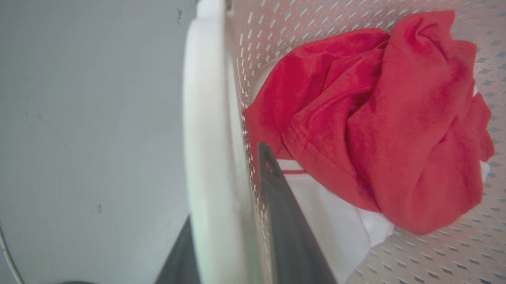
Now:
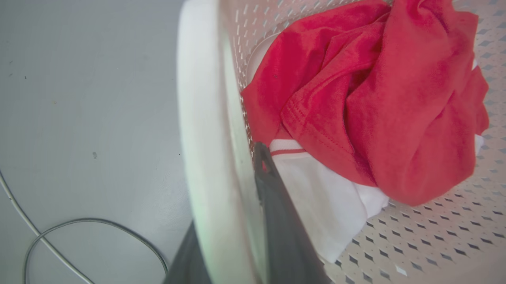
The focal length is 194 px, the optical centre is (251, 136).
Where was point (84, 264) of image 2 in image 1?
out of view
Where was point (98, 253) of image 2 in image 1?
out of view
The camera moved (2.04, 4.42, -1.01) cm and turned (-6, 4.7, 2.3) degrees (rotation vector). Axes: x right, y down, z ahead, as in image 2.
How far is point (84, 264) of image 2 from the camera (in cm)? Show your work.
In image 1: out of view, so can't triangulate
Depth ~ 38.4 cm
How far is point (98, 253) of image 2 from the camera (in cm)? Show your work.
In image 1: out of view, so can't triangulate
Depth ~ 38.2 cm
